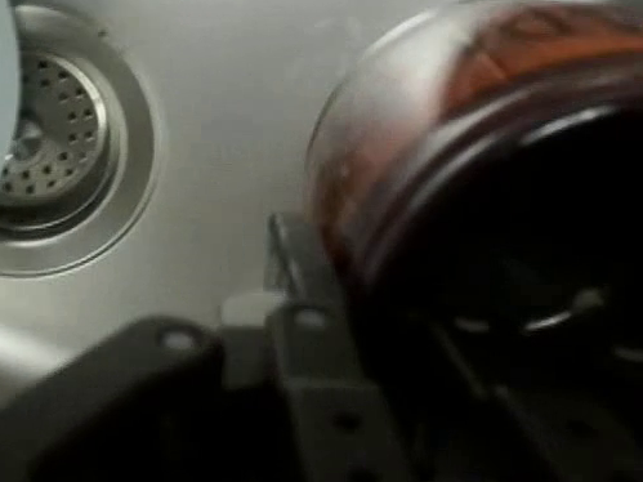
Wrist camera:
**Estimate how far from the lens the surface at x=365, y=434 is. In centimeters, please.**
10.0 cm

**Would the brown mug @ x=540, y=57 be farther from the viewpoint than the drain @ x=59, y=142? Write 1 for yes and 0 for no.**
0

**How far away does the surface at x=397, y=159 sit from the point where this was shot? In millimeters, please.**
148 mm

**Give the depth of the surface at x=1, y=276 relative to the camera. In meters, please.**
0.395 m

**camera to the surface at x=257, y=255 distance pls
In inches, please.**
16.1 in

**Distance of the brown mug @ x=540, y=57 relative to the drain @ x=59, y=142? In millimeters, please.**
267 mm

